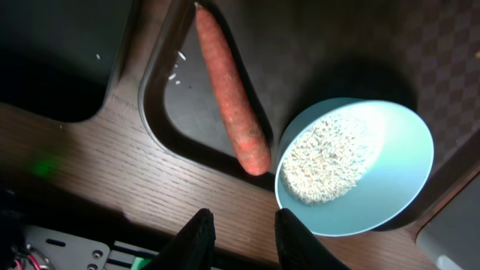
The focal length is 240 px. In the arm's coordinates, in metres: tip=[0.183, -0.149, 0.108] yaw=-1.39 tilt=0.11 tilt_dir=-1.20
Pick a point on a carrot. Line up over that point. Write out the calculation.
Carrot: at (241, 122)
Where the gripper would land: (226, 126)
Gap right in the picture: about 0.011 m
Gap up in the picture: about 0.004 m
Picture right, in the arm's axes = (cos(yaw), sin(yaw)) = (cos(-1.39), sin(-1.39)) = (0.180, -0.984)
Picture up, in the arm's axes = (-sin(yaw), cos(yaw)) = (0.984, 0.180)
Move = gap right * picture right + gap up * picture up = 0.011 * (0.180, -0.984) + 0.004 * (0.984, 0.180) = (0.006, -0.010) m
Target = tip + move = (0.183, -0.149) + (0.006, -0.010) = (0.189, -0.159) m
Distance to move = sqrt(0.006^2 + (-0.010)^2) = 0.012 m
Lined up before the move (within 0.02 m)? 0.012 < 0.02, so yes
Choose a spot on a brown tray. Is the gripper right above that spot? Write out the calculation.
Brown tray: at (373, 51)
Where the gripper would land: (226, 126)
Gap right in the picture: about 0.117 m
Gap up in the picture: about 0.052 m
Picture right, in the arm's axes = (cos(yaw), sin(yaw)) = (cos(-1.39), sin(-1.39)) = (0.180, -0.984)
Picture up, in the arm's axes = (-sin(yaw), cos(yaw)) = (0.984, 0.180)
Move = gap right * picture right + gap up * picture up = 0.117 * (0.180, -0.984) + 0.052 * (0.984, 0.180) = (0.072, -0.106) m
Target = tip + move = (0.183, -0.149) + (0.072, -0.106) = (0.255, -0.255) m
Distance to move = sqrt(0.072^2 + (-0.106)^2) = 0.128 m
Lined up (within 0.02 m)? 0.128 >= 0.02, so no
